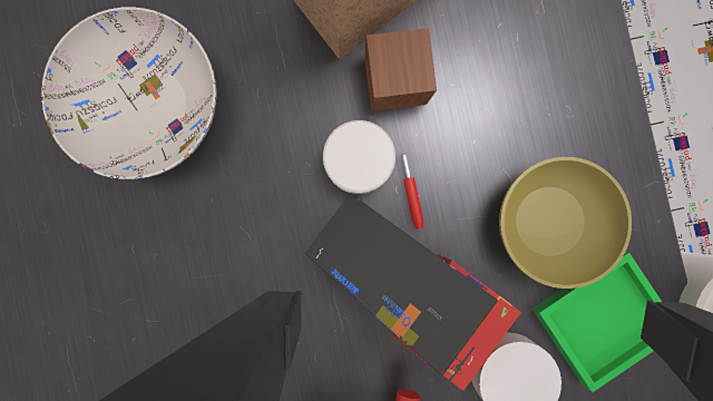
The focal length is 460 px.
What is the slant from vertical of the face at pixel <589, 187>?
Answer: 42°.
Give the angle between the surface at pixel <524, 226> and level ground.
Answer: 0°.
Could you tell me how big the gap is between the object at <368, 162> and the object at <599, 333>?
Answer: 14.4 cm.
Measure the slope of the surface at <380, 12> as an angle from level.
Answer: 90°.
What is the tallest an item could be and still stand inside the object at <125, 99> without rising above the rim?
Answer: 3.3 cm.
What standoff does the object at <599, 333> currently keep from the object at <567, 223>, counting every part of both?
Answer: 0.8 cm.
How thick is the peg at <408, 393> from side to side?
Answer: 1.6 cm.
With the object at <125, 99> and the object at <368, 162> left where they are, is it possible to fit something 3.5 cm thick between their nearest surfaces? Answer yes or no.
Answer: Yes.
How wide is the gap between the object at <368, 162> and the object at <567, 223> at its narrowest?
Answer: 7.8 cm.
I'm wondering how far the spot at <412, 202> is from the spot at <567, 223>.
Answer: 11.5 cm.
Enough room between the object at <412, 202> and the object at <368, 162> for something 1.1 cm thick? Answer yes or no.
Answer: No.
